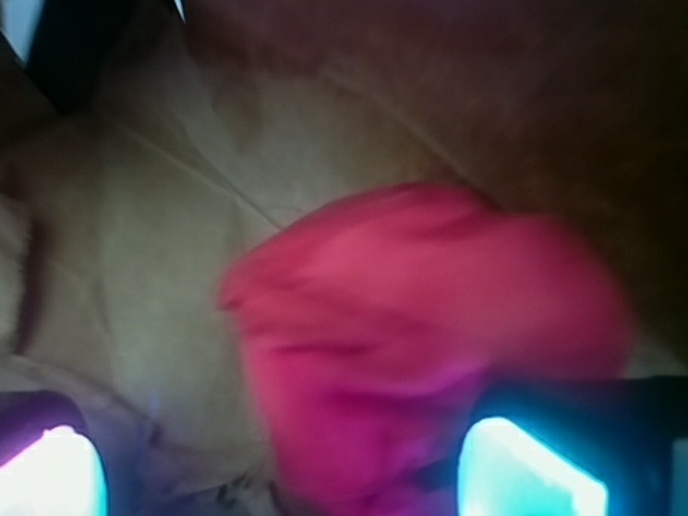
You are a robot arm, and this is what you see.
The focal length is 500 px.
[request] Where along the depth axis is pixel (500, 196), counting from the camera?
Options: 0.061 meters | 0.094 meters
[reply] 0.094 meters
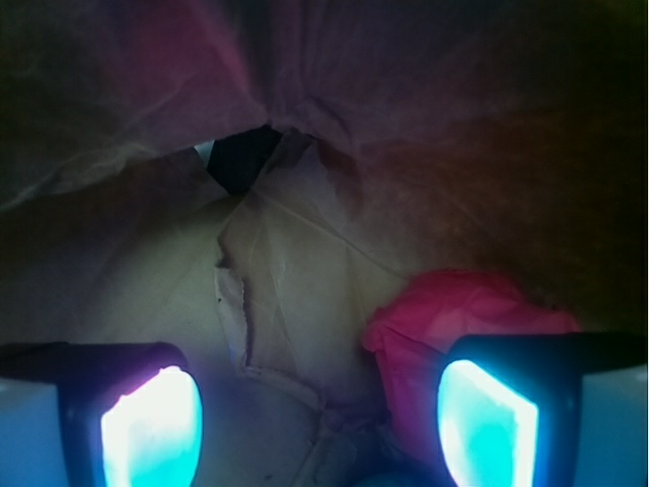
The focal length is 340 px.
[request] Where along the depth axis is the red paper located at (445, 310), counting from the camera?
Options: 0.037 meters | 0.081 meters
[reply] 0.081 meters
